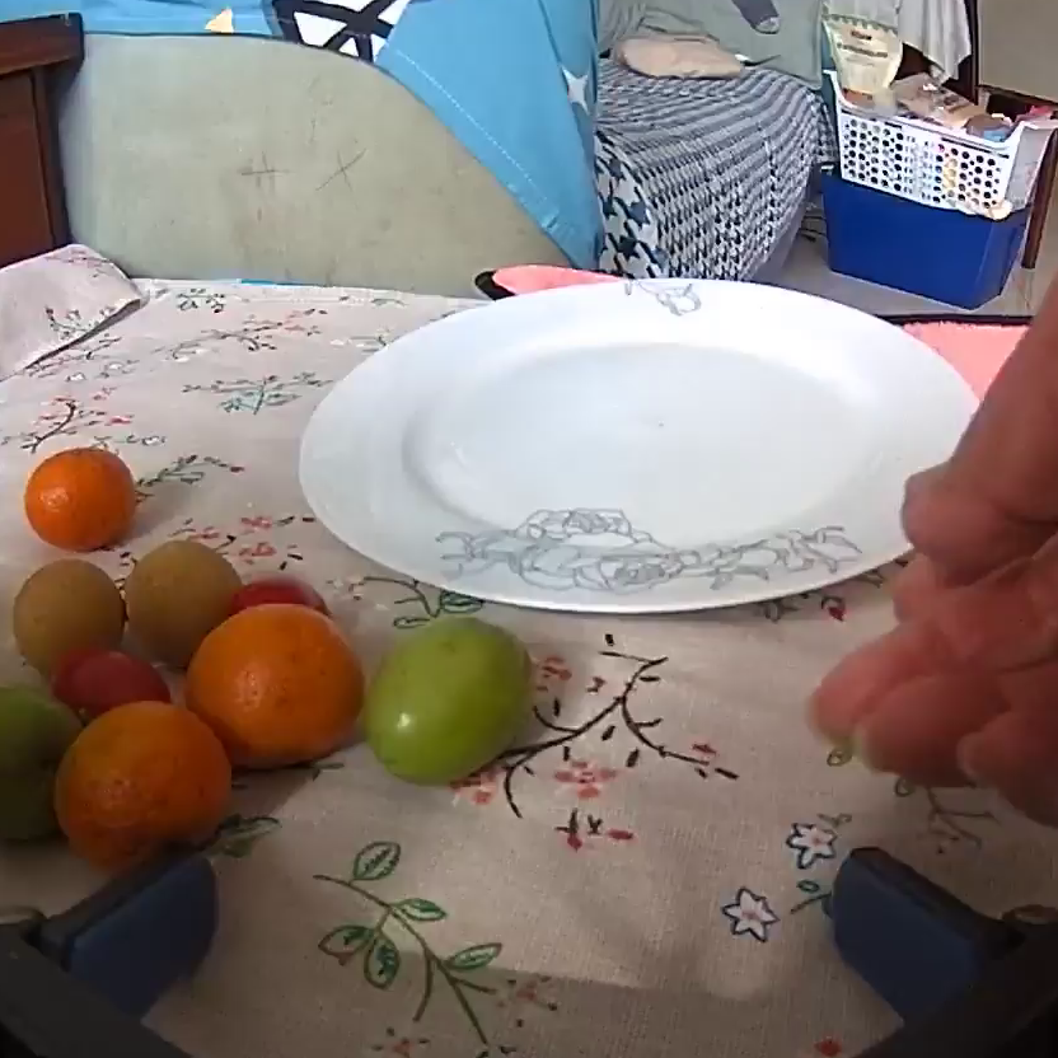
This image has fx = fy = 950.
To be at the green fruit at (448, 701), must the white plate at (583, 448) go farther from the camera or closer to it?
closer

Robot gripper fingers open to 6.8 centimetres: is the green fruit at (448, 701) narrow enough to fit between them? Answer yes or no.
Yes.

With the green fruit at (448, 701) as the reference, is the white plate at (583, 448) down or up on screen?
up

